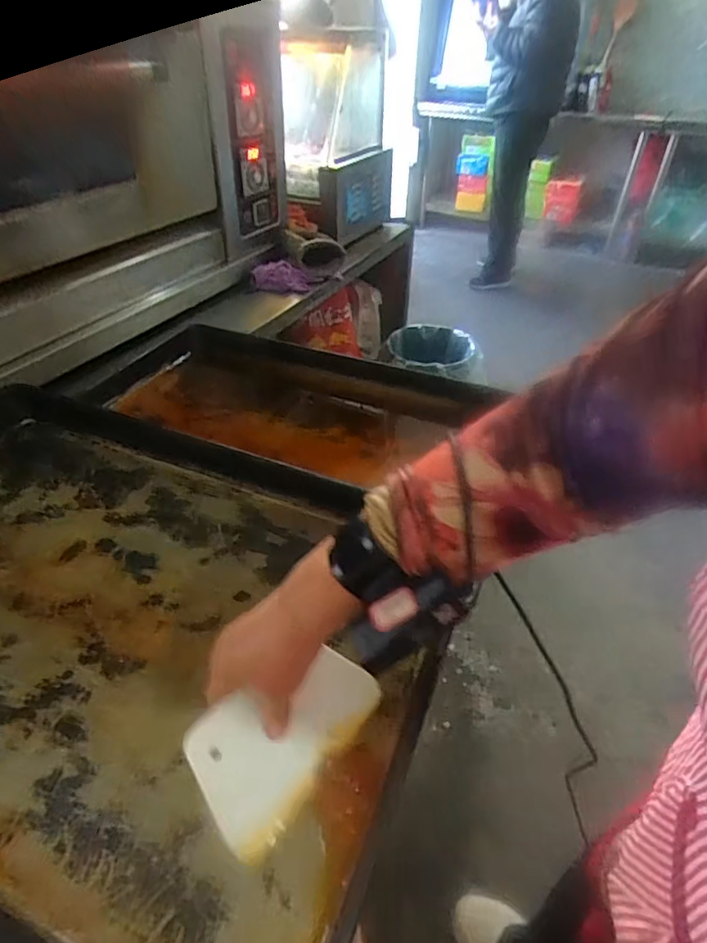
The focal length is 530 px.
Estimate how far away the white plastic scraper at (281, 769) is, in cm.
39.9
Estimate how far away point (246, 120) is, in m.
1.06
